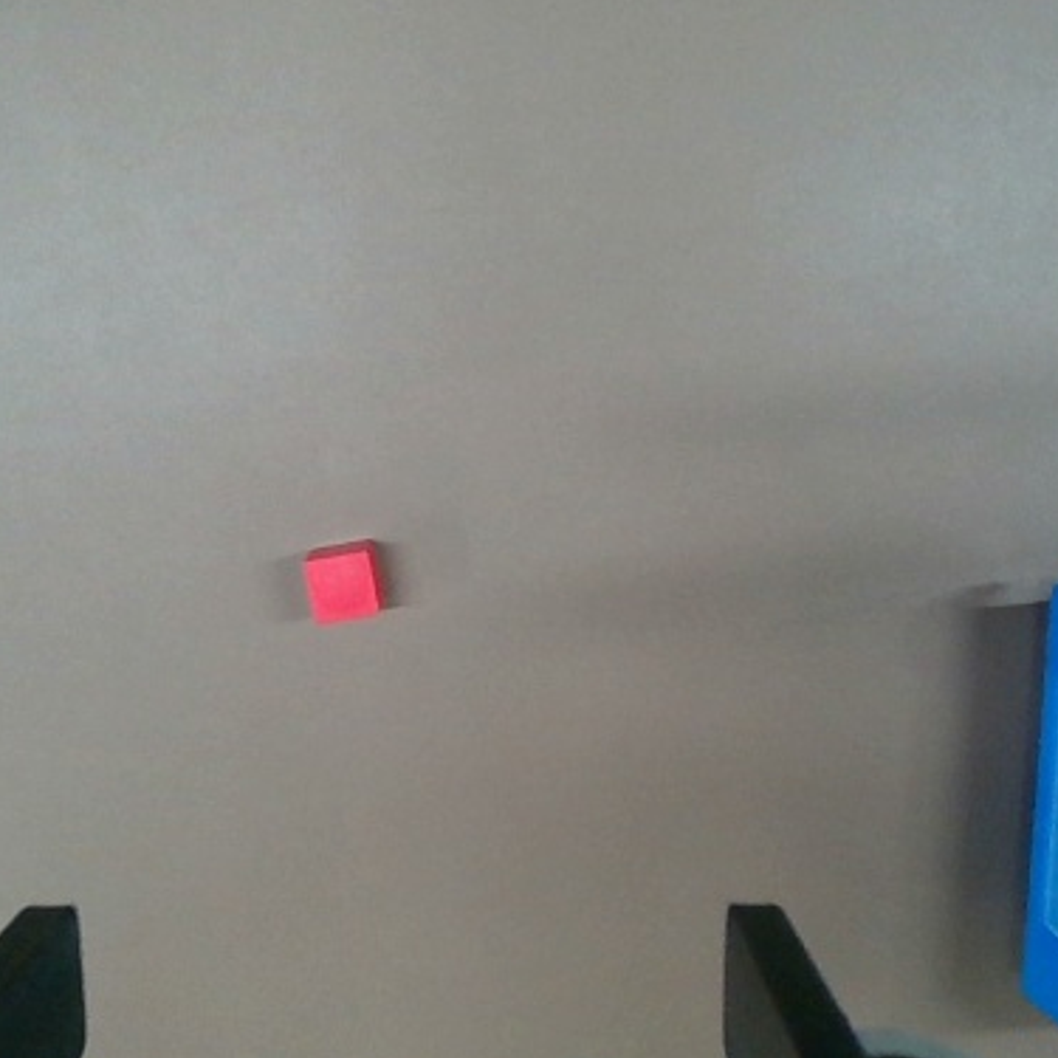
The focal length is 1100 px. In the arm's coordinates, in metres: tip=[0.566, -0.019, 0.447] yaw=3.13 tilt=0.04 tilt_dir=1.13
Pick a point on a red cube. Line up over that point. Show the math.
Red cube: pixel (342, 574)
Where the gripper would land: (469, 578)
Gap right in the picture ~ -0.065 m
Gap up in the picture ~ 0.008 m
Picture right, in the arm's axes = (cos(yaw), sin(yaw)) = (cos(3.13), sin(3.13)) = (-1.000, 0.012)
Picture up, in the arm's axes = (-sin(yaw), cos(yaw)) = (-0.012, -1.000)
Move = gap right * picture right + gap up * picture up = -0.065 * (-1.000, 0.012) + 0.008 * (-0.012, -1.000) = (0.065, -0.009) m
New position = tip + move = (0.566, -0.019) + (0.065, -0.009) = (0.631, -0.028) m
Distance to move = sqrt(0.065**2 + (-0.009)**2) = 0.066 m
Lined up to begin with (within 0.02 m)? 0.066 >= 0.02, so no
